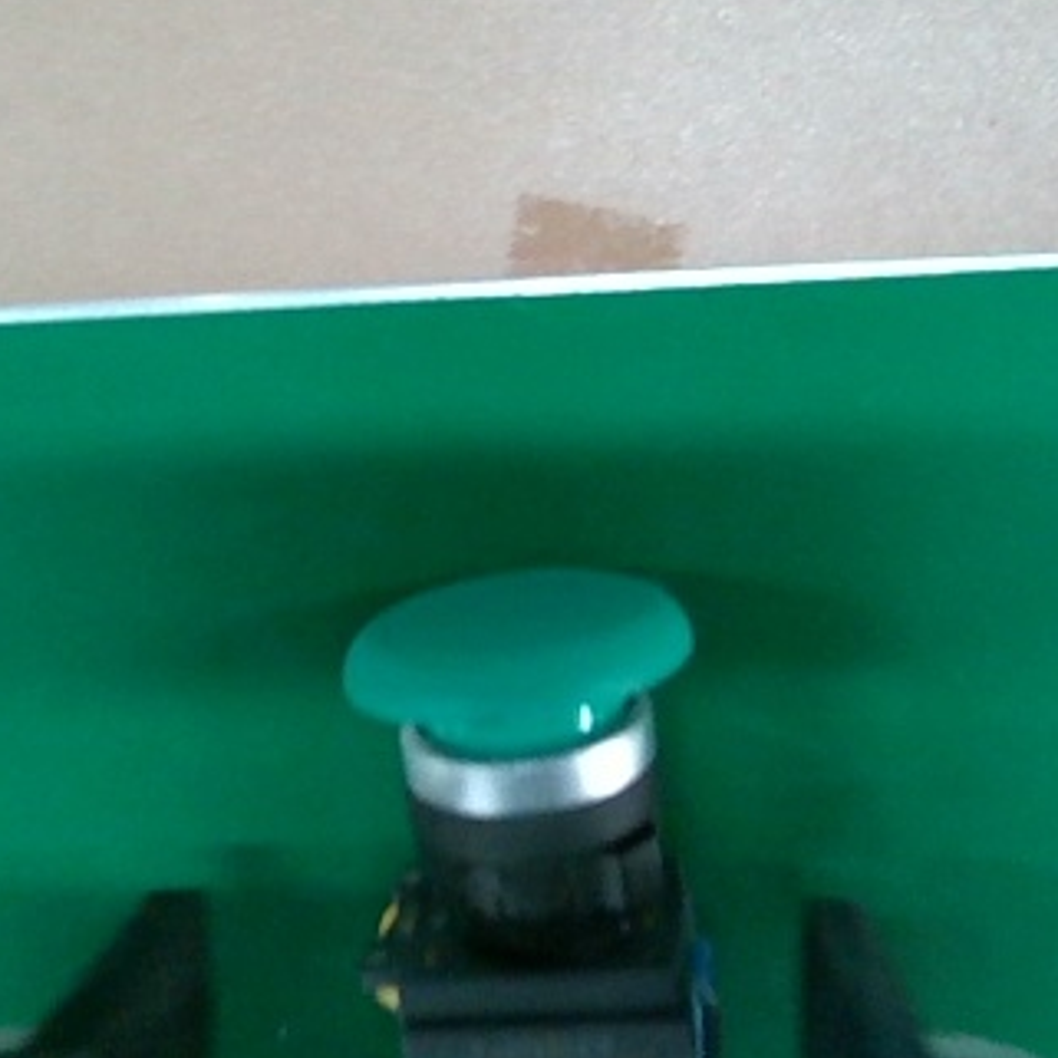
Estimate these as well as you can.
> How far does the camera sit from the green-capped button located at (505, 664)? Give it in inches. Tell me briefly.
The green-capped button located at (505, 664) is at a depth of 5.7 in.
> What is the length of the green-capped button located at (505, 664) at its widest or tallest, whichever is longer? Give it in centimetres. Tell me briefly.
At full length, the green-capped button located at (505, 664) measures close to 4.1 cm.
